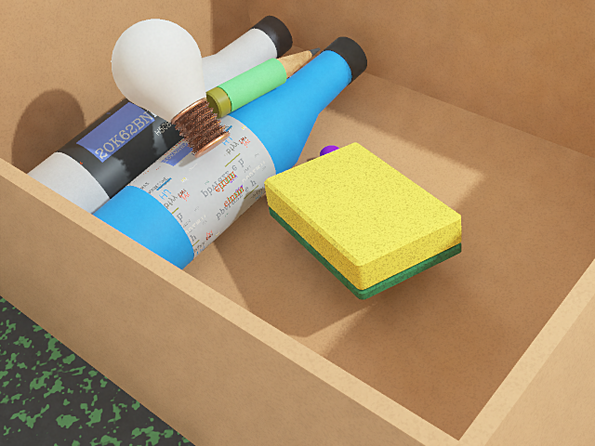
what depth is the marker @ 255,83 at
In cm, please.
Approximately 52.0 cm.

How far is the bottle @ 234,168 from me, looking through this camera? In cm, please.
Approximately 51.0 cm.

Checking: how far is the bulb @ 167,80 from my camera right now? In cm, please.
Approximately 47.3 cm.

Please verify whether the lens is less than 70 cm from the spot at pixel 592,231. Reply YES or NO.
YES.

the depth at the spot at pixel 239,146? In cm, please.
Approximately 51.4 cm.

